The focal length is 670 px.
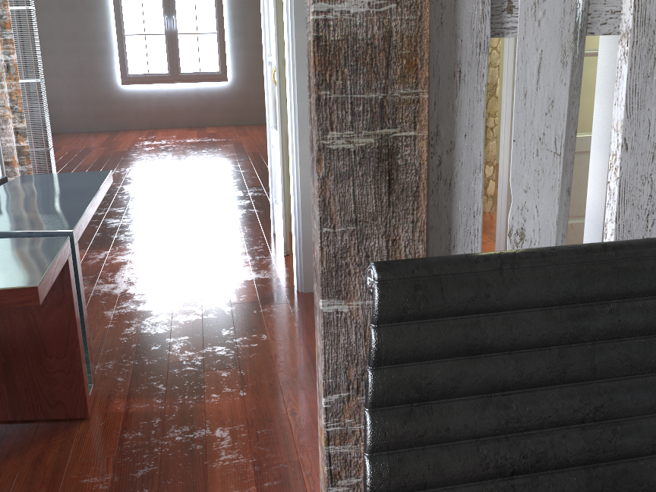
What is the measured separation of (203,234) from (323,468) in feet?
11.7

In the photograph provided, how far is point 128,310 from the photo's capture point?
3369mm

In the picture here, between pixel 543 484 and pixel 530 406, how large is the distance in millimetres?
95

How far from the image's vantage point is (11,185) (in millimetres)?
3108

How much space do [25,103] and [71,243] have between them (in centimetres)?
190

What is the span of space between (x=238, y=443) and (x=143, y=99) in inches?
349

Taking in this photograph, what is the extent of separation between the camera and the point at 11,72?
3827 millimetres

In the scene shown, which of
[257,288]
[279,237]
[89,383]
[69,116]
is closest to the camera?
[89,383]

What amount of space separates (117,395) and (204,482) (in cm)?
68

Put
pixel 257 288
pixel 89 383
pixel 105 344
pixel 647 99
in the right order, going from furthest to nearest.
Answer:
pixel 257 288, pixel 105 344, pixel 89 383, pixel 647 99

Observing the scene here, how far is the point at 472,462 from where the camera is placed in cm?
82

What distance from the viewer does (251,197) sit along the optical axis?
571 cm

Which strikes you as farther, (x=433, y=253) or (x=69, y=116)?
(x=69, y=116)

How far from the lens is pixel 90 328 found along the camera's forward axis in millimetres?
3168

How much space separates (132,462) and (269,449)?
17.1 inches

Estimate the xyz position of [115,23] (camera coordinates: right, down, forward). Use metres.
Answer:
(-3.10, -3.26, 9.75)

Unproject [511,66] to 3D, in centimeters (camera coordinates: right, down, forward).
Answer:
(97, -95, 352)

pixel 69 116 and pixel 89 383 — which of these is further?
pixel 69 116

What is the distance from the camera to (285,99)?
4.39 meters

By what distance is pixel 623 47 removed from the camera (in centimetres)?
112

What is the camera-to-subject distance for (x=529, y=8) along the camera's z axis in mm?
1062

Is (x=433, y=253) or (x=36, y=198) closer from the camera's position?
(x=433, y=253)

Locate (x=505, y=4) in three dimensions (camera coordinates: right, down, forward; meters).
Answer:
(0.29, -0.39, 1.07)
